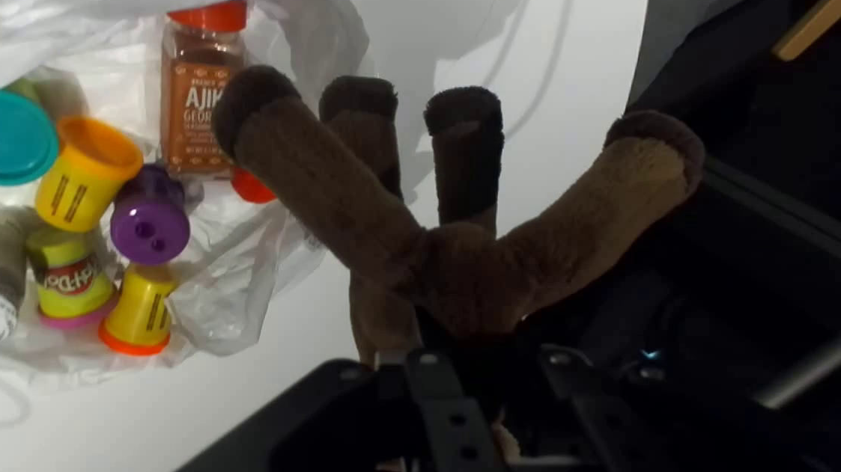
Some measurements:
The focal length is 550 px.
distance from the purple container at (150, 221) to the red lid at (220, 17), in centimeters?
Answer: 12.5 cm.
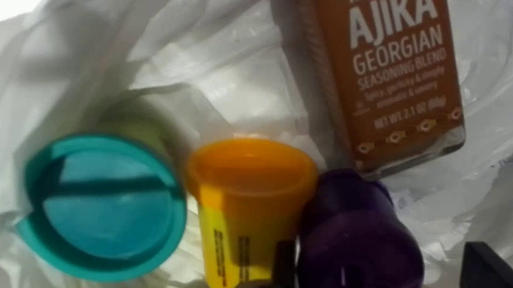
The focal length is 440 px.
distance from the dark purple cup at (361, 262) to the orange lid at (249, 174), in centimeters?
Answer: 5.2 cm.
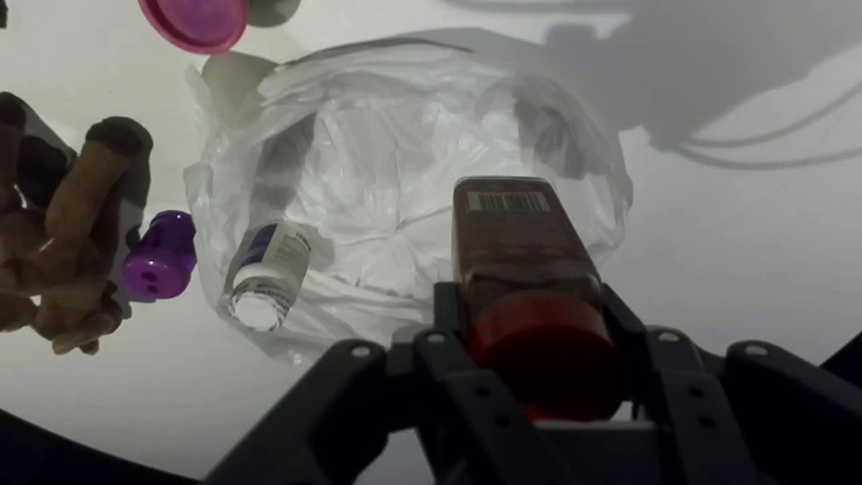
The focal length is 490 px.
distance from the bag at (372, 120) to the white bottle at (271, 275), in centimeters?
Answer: 12.7 cm.
